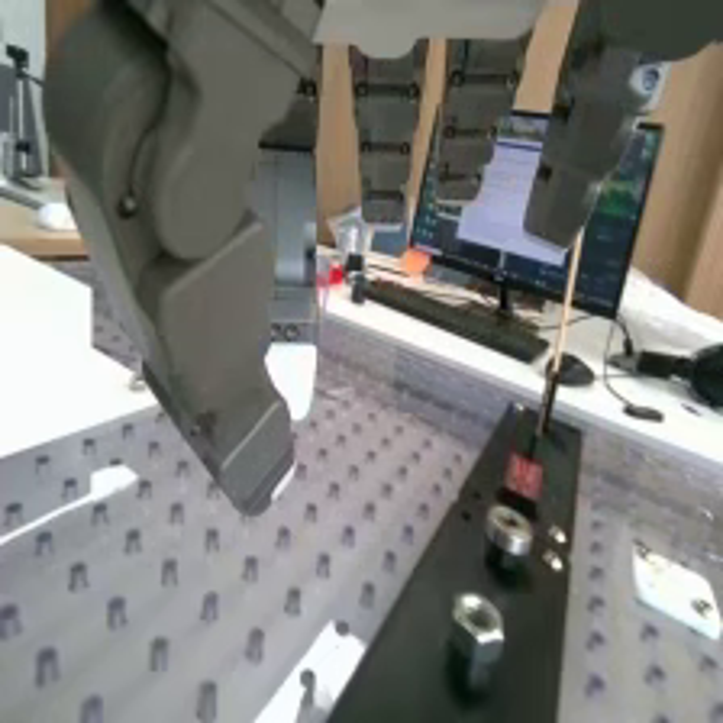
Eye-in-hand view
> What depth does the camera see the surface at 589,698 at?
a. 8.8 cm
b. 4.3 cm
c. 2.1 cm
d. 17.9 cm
d
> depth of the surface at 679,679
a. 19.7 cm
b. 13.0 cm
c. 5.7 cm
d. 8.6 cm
a
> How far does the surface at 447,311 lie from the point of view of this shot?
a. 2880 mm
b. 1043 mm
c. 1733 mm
b
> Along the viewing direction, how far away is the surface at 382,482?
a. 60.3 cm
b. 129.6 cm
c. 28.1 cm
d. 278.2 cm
c
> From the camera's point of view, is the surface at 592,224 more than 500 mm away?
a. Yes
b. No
a
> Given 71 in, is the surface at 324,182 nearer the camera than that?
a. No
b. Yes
a
